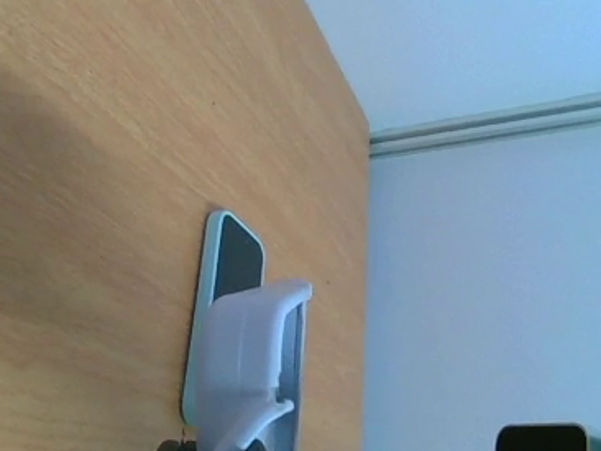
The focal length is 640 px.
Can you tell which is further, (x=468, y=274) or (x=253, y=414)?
(x=468, y=274)

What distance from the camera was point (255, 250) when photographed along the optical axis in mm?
486

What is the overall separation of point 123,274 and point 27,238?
7.4cm

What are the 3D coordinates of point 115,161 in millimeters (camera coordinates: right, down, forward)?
(-104, -36, 353)

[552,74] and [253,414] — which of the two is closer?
[253,414]

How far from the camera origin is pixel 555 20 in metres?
0.71

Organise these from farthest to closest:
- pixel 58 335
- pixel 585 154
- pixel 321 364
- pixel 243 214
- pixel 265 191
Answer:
1. pixel 585 154
2. pixel 321 364
3. pixel 265 191
4. pixel 243 214
5. pixel 58 335

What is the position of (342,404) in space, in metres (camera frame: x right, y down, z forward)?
(0.043, 0.188, 0.682)

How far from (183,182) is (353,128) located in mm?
448

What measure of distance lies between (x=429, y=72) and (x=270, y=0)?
0.27 m

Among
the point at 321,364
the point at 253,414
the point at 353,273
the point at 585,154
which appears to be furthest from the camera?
the point at 585,154

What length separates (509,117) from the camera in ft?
2.83

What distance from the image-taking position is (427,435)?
739 millimetres

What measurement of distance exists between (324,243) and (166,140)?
0.983 feet

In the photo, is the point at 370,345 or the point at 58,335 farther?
the point at 370,345

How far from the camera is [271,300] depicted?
10.5cm

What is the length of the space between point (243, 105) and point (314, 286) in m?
0.20

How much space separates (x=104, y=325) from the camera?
32.8 cm

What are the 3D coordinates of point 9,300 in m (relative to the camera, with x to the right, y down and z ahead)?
(-0.128, 0.033, 0.267)

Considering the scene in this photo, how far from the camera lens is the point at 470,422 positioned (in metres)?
0.73

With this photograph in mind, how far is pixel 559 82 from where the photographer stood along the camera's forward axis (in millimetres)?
806

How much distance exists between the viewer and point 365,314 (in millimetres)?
826

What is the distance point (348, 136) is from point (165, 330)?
478 mm
